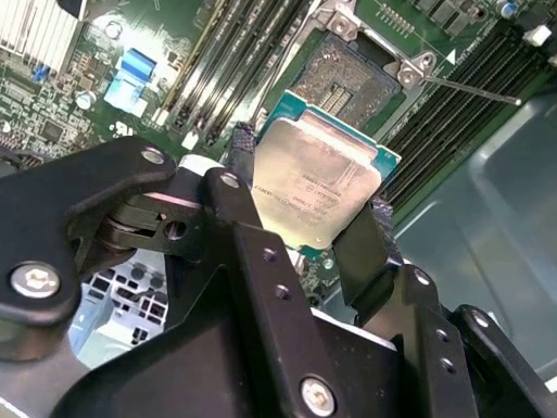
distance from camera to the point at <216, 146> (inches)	10.5
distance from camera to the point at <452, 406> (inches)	2.9
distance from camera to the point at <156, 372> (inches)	2.3
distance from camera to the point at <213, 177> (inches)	4.3
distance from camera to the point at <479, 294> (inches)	8.3
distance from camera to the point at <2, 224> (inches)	2.6
